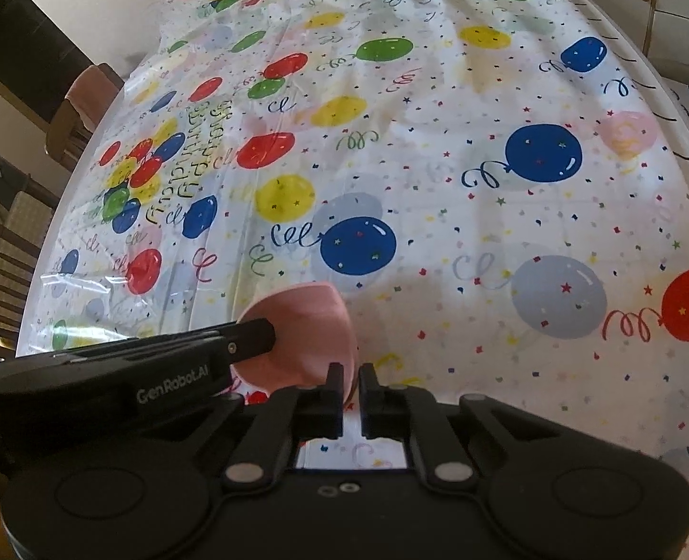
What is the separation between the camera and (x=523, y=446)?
5.9 centimetres

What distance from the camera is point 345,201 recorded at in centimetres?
21.9

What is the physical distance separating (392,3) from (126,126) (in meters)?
0.399

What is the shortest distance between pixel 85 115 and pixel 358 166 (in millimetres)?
1095

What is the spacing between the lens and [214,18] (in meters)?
0.465

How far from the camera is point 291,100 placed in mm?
281

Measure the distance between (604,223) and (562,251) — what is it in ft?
0.113

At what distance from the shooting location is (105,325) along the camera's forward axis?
266mm

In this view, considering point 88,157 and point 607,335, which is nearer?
point 607,335

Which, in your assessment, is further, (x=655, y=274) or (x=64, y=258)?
(x=64, y=258)

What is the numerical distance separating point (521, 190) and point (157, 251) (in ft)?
0.905

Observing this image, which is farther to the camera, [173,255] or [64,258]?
[64,258]

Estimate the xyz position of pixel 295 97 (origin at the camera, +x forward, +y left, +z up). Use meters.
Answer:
(0.282, 0.043, 0.161)

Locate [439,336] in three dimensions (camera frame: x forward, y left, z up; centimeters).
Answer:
(16.9, -4.7, -2.8)

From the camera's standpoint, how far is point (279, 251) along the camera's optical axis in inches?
8.75

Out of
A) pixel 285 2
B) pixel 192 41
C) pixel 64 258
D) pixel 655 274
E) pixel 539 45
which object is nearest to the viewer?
pixel 655 274

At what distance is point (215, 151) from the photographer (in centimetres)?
29.2

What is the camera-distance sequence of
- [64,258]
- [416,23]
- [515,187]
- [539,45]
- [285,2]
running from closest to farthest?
[515,187], [539,45], [416,23], [64,258], [285,2]

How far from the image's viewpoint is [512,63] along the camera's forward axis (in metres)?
0.217

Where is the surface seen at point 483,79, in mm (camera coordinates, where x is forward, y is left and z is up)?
(219, -102, 150)

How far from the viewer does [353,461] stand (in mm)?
160

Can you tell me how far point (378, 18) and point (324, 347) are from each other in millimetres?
338

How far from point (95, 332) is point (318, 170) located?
248 millimetres
